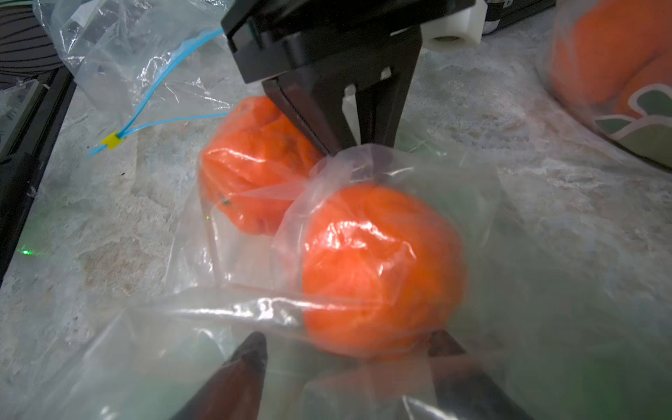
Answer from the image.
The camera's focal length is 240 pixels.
Question: pointing line of jaws within 3 cm of the orange at (257, 153)
Yes or no?
Answer: no

Question: Give me the depth of the orange at (257, 153). I need it in centimeters.
Answer: Roughly 11.5 cm.

